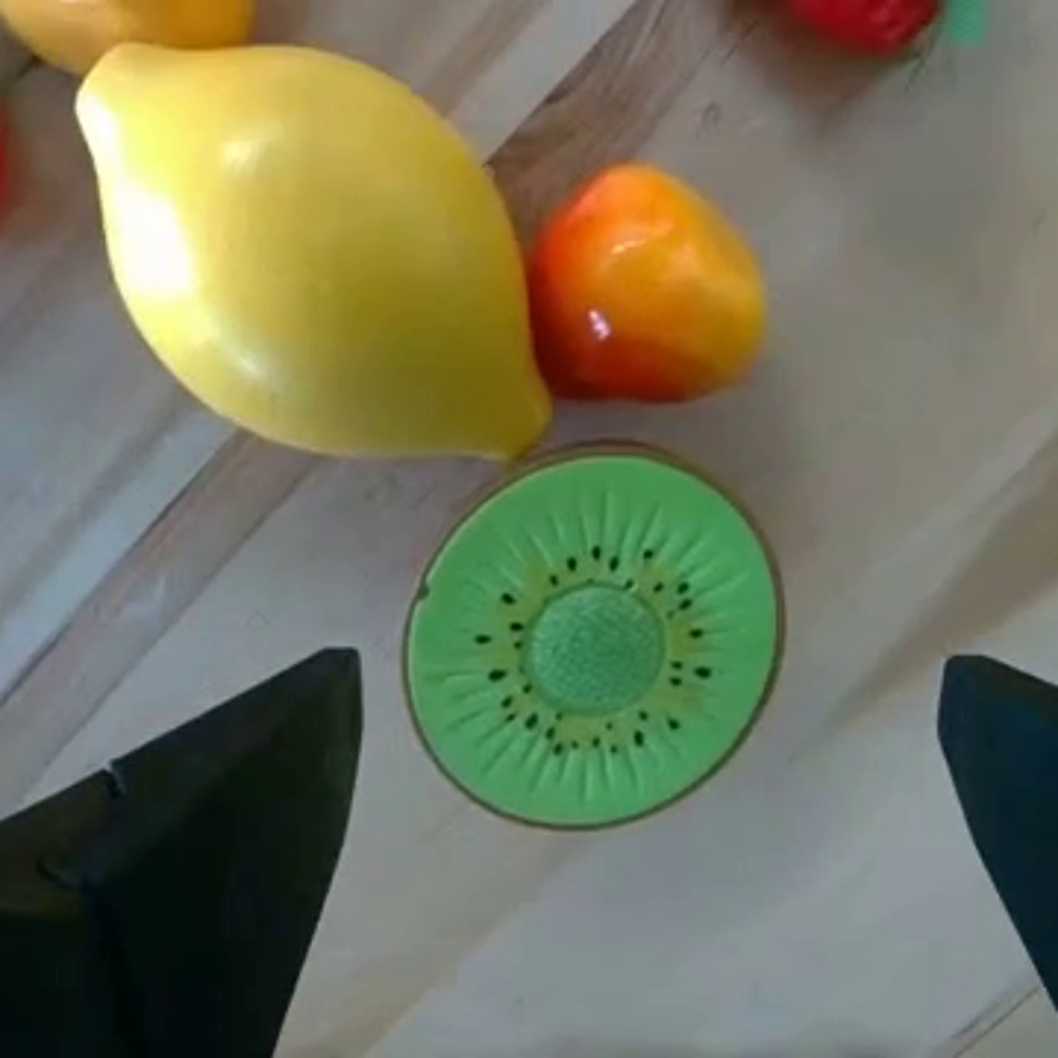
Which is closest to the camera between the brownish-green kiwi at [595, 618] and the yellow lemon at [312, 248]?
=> the yellow lemon
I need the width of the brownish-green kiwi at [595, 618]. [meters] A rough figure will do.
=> ~0.05m
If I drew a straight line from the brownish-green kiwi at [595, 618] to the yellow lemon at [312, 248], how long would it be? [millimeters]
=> ~55mm
